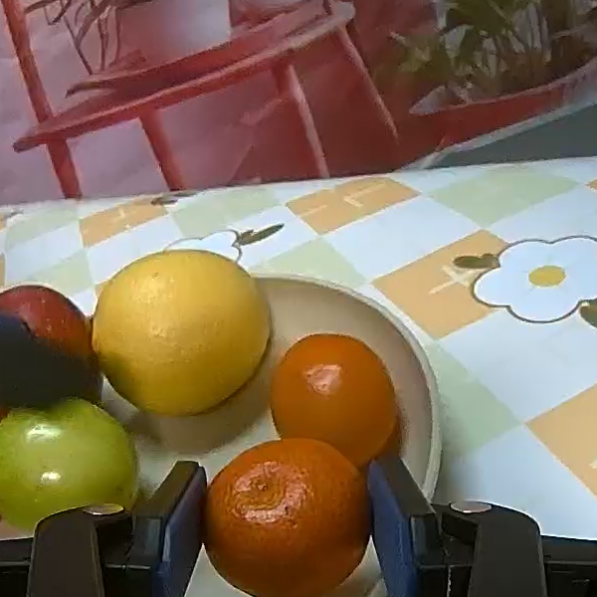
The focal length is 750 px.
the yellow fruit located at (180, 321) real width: 0.058 m
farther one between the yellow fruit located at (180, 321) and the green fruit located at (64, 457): The yellow fruit
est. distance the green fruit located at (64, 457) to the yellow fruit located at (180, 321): 0.059 m
